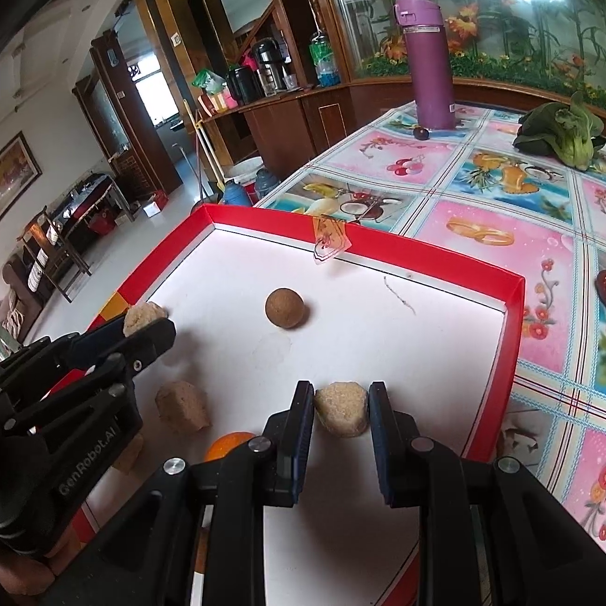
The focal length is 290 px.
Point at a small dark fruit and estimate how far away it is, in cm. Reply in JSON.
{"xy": [421, 134], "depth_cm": 31.5}
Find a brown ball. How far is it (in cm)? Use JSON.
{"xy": [285, 308], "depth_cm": 14.8}
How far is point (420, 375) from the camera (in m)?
0.13
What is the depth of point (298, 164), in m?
1.38
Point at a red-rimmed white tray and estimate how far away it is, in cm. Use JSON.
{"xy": [437, 254], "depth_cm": 14.7}
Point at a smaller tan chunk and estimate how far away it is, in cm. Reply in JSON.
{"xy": [342, 408], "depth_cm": 11.3}
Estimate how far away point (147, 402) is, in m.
0.15
